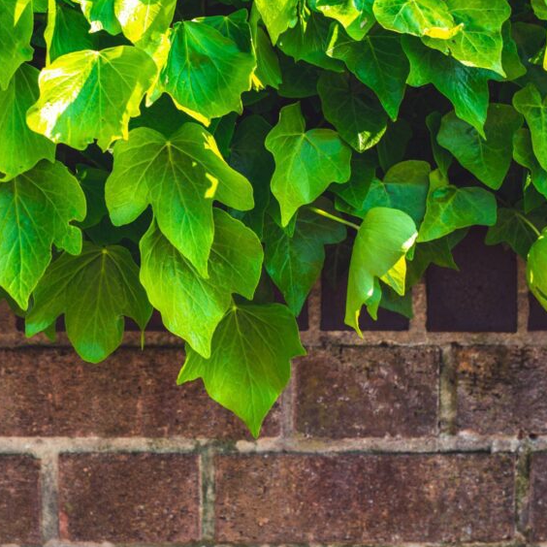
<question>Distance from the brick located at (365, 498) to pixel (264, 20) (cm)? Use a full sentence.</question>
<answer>Measured point to point, pixel (264, 20) and the brick located at (365, 498) are 41.4cm apart.</answer>
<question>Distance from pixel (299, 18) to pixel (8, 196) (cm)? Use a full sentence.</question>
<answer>Measured point to point, pixel (8, 196) and pixel (299, 18) are 21.8cm apart.</answer>
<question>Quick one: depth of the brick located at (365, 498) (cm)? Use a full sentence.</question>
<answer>The depth of the brick located at (365, 498) is 118.8cm.</answer>
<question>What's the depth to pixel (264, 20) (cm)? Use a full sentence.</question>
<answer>Pixel (264, 20) has a depth from the camera of 96.7cm.</answer>
